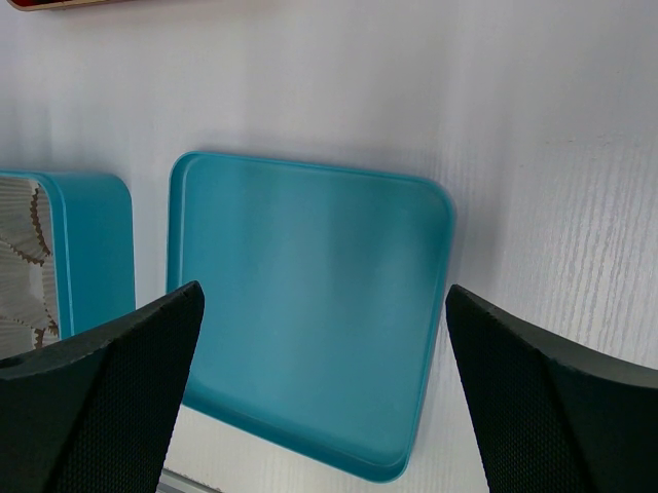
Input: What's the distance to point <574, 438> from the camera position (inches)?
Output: 2.9 inches.
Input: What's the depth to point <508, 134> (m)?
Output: 0.198 meters.
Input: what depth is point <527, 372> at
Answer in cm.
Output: 9.0 centimeters.
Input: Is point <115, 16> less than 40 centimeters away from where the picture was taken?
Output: Yes.
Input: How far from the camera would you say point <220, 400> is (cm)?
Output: 29.2 centimeters.
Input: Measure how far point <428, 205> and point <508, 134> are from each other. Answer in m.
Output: 0.053 meters.
